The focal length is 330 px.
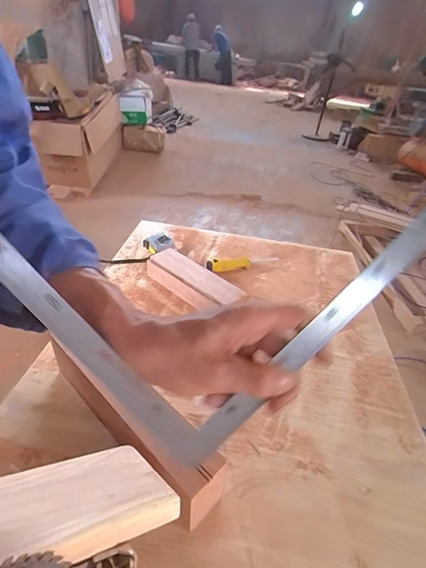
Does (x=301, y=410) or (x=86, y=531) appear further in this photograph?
(x=301, y=410)

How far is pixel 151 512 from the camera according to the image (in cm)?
27.2

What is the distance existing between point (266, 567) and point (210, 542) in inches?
2.53

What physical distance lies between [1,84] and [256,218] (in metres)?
2.742

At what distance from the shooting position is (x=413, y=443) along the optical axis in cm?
48.8

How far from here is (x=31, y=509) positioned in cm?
26.0

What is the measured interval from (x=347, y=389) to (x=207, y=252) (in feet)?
1.595

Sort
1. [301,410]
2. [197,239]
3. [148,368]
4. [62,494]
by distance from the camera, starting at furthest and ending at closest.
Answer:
[197,239], [301,410], [62,494], [148,368]

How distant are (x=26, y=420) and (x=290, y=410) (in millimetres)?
393

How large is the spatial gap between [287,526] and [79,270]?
378mm

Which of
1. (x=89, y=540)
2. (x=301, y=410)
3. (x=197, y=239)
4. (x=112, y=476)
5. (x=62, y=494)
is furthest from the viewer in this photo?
(x=197, y=239)

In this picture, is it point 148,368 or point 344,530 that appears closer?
point 148,368

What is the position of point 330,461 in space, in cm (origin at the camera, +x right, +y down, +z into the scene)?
(16.2, 24.6, 45.6)

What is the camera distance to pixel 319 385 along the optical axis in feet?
1.842

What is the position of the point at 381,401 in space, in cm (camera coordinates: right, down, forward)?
(28.0, 19.5, 54.6)

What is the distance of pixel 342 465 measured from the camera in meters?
0.453

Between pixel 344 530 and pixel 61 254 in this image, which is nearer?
pixel 61 254

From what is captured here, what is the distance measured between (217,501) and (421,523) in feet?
0.825

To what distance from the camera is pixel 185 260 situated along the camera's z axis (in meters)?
0.761

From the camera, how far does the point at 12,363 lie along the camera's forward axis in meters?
1.398

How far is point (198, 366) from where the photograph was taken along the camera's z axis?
208 mm

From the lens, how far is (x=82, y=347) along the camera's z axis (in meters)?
0.218

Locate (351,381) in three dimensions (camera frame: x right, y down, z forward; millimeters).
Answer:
(241, 170, 574)
